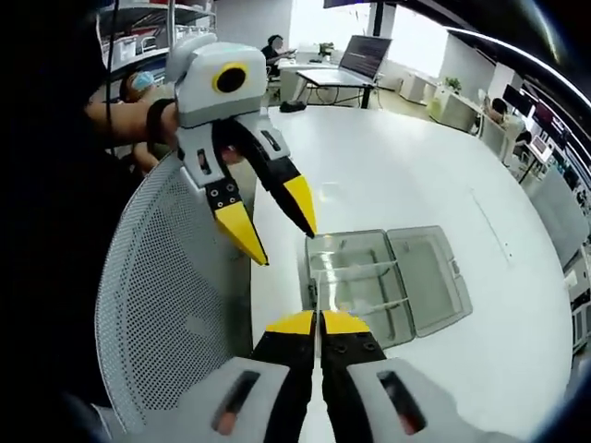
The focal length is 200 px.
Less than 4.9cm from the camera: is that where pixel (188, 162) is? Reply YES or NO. NO
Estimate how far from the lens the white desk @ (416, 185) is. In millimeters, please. Roughly 412mm.
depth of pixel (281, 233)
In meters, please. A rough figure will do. Its depth is about 0.31m.
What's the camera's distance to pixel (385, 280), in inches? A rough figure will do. Looks like 10in.
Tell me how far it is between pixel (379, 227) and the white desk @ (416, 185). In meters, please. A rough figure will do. Approximately 0.18m.
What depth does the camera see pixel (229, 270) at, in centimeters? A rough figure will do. The depth is 27cm.
